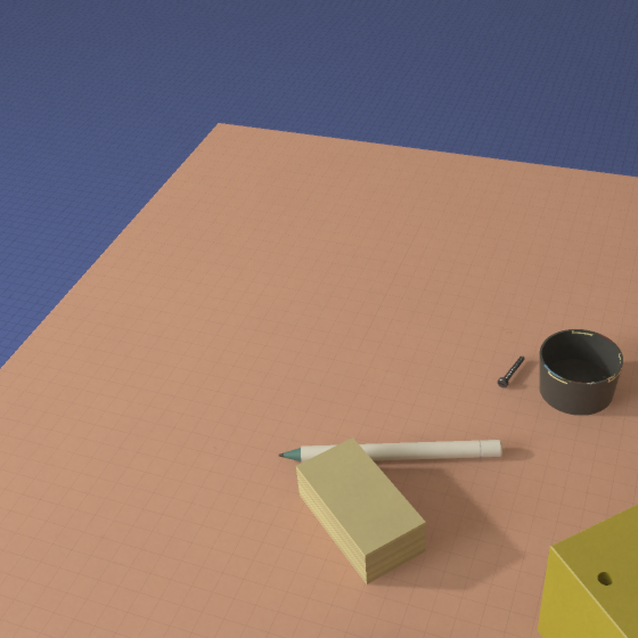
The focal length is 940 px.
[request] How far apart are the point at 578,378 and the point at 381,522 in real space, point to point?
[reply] Around 14.3 centimetres.
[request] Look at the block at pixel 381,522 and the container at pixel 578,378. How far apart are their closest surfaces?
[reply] Around 10.1 centimetres.
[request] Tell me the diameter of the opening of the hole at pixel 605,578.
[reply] Around 0.6 centimetres.
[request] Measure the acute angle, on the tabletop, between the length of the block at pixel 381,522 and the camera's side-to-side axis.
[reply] Around 59°.
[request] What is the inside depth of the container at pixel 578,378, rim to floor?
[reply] Around 1.9 centimetres.
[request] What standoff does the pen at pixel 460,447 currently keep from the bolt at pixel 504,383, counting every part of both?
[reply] Around 4.0 centimetres.
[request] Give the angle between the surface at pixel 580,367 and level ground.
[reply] Around 0°.
